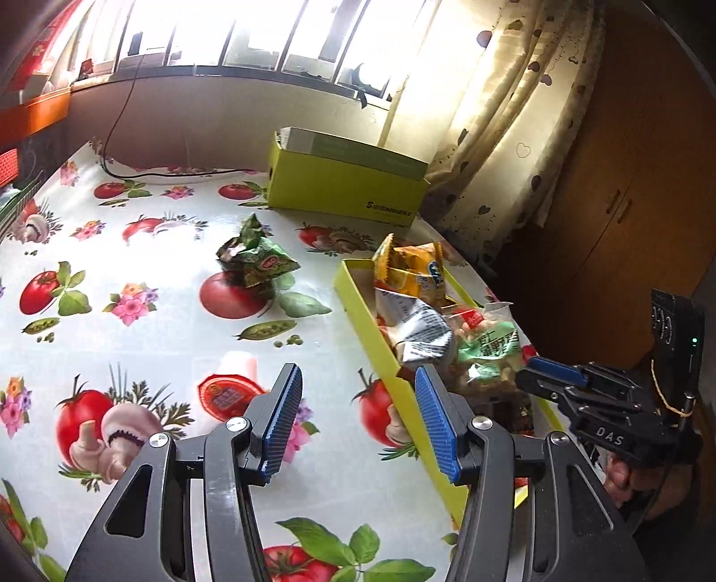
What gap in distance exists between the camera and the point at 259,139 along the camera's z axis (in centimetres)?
55.0

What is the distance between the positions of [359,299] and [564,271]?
3.019ft

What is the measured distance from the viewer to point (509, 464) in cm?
5.6

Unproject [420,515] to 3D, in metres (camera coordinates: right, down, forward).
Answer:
(0.047, 0.157, 0.152)

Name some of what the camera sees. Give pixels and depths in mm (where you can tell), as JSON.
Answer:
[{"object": "yellow-green box", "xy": [349, 184], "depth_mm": 414}, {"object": "pink jelly cup", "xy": [228, 384], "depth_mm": 146}, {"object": "green snack packet", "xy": [254, 259], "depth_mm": 247}, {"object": "tray", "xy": [372, 331], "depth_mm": 239}, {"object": "wooden cabinet", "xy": [618, 188]}]

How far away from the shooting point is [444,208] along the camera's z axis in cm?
83.2

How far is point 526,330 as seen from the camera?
92.0 cm

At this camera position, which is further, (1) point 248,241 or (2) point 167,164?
(2) point 167,164

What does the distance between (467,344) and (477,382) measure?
34mm

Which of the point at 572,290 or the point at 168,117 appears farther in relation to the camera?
the point at 572,290

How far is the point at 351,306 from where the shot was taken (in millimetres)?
270

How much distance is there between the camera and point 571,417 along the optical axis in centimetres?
12.8

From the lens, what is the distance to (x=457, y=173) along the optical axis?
2.140 ft

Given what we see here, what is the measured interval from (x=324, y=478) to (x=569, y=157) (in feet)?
3.86

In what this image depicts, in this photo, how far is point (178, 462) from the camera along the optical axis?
0.06 m

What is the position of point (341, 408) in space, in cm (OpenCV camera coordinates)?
(-1.1, 8.4, 20.3)

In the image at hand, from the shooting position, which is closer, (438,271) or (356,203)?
(438,271)

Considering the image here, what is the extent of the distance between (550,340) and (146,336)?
43.92 inches
